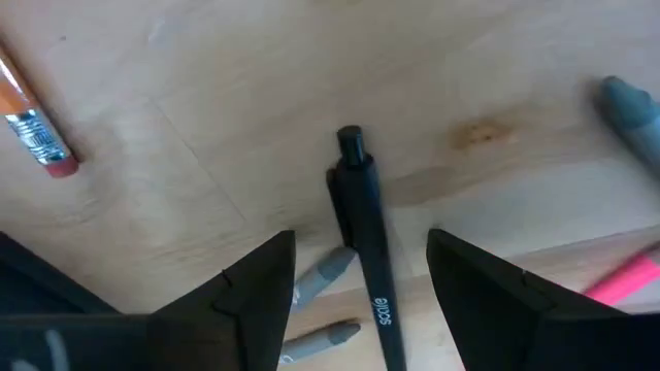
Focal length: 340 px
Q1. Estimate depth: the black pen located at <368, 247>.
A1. around 10.7 centimeters

